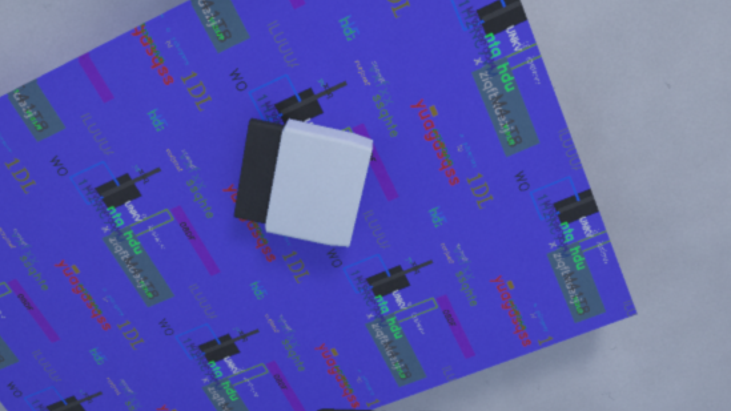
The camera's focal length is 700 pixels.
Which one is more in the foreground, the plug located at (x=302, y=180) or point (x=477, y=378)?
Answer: Closer: the plug located at (x=302, y=180)
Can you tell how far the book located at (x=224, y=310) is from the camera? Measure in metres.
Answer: Maybe 0.236 metres.
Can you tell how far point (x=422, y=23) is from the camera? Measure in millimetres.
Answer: Close to 198 millimetres.
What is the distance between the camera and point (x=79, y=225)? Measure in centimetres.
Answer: Close to 22.5 centimetres.
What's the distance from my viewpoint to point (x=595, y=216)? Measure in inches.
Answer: 8.6 inches or so.
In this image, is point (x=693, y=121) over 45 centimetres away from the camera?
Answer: nope
